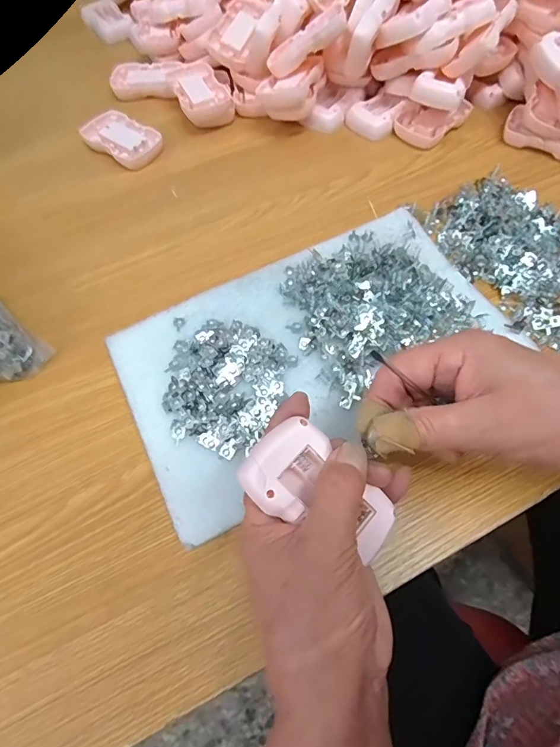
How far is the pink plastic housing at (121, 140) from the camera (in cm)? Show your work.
Opposite edges: (89, 120), (155, 158)
True span: about 8.4 cm
Span in pixels = sqrt((155 - 89)^2 + (158 - 120)^2) = 76 px
Focal length: about 420 px
Depth = focal length * true span / span in pixels = 420 * 8.4 / 76 = 46.4 cm
